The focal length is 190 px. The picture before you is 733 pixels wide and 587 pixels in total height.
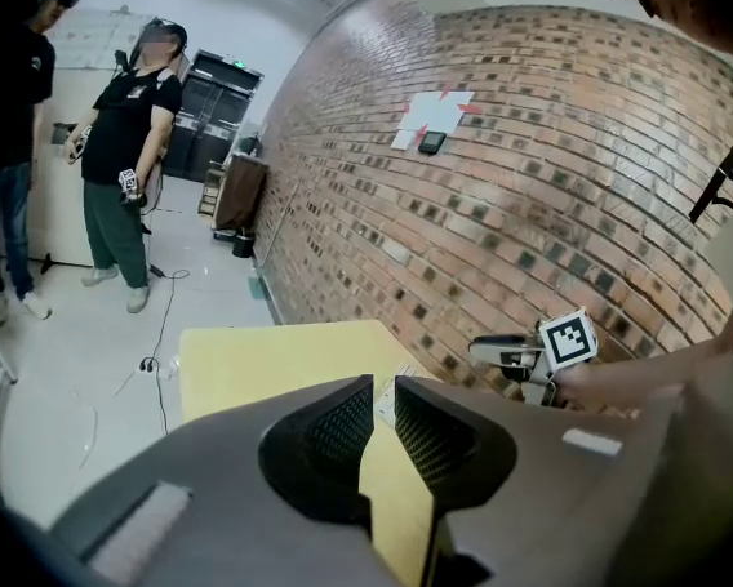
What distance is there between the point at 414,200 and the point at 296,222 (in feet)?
3.143

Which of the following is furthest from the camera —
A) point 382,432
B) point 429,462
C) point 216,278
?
point 216,278

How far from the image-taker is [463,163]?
1.648 feet

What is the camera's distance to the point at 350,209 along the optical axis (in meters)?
0.880

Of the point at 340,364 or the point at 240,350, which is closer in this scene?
the point at 240,350

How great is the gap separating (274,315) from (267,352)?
1207 mm

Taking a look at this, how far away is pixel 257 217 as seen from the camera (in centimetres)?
209.6

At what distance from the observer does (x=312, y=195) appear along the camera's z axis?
1153mm

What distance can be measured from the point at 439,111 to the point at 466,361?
905 mm

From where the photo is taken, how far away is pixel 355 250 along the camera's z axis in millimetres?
846

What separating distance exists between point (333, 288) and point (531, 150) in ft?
3.072

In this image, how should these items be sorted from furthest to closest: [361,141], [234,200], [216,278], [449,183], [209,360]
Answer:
1. [234,200]
2. [216,278]
3. [361,141]
4. [449,183]
5. [209,360]

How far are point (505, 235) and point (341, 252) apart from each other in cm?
68.7

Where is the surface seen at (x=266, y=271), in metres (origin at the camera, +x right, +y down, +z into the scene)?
(-0.910, -0.193, 1.673)

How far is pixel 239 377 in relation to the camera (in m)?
0.317

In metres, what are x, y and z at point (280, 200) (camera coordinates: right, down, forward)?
(-0.774, -0.818, 1.565)

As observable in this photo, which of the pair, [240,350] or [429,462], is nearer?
[429,462]

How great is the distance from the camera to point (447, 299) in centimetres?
55.4

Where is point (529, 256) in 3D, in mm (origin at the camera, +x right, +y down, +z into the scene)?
(410, -92, 392)

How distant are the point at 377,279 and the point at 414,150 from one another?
1.743ft

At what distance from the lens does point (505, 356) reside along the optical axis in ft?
0.850

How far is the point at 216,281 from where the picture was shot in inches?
59.20
